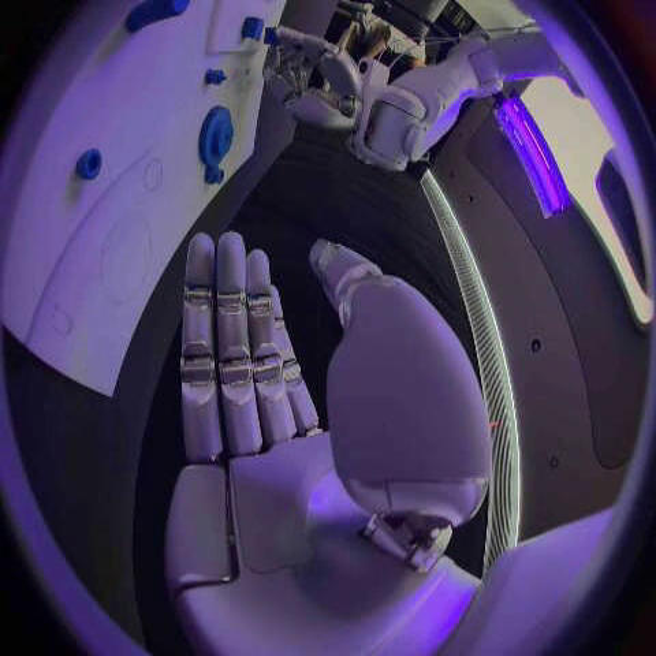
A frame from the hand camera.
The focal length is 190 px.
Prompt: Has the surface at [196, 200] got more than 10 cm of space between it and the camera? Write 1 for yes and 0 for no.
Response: 1

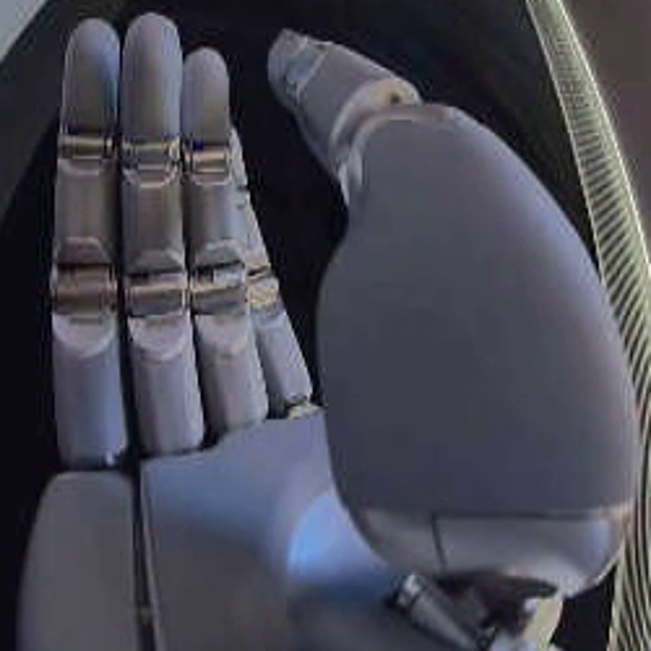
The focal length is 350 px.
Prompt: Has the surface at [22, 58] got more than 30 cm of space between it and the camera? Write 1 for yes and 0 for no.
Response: 0

